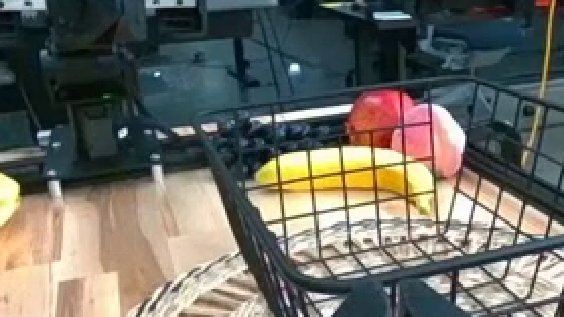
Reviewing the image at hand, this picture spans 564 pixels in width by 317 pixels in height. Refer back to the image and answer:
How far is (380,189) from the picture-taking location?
588 millimetres

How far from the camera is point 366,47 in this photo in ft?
8.951

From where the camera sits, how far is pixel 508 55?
381.2cm

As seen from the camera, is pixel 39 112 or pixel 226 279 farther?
pixel 39 112

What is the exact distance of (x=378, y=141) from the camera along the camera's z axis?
68.5 centimetres

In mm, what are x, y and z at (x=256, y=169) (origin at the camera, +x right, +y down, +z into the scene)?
(-25, 12, 693)

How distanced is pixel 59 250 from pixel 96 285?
0.083 metres

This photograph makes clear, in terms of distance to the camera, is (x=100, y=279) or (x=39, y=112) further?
(x=39, y=112)

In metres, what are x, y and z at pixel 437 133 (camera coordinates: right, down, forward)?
(0.154, -0.025, 0.637)

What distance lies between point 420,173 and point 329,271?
155mm

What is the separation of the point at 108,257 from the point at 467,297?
29.4 cm

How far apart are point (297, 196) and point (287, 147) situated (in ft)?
0.304

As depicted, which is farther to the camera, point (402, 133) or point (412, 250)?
point (402, 133)

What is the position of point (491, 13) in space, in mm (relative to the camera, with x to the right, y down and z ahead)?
(793, -544, 2433)

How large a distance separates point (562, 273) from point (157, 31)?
40.4 centimetres

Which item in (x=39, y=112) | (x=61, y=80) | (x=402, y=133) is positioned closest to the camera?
(x=402, y=133)

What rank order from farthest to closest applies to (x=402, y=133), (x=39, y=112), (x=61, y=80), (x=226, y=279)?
(x=39, y=112), (x=61, y=80), (x=402, y=133), (x=226, y=279)

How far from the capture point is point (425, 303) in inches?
3.59

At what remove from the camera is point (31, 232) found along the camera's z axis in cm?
61.3

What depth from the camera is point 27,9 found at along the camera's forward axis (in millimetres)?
560

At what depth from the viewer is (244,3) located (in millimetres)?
1116

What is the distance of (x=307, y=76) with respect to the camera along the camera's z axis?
394.9cm

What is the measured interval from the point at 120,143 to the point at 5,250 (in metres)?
0.201
